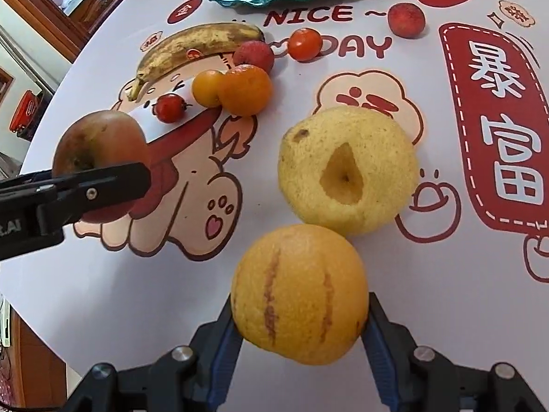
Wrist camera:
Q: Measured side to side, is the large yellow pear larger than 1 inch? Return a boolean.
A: true
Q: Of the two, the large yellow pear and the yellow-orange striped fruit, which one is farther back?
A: the large yellow pear
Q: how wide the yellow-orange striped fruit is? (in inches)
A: 2.0 inches
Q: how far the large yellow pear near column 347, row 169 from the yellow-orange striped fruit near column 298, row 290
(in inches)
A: 2.5 inches
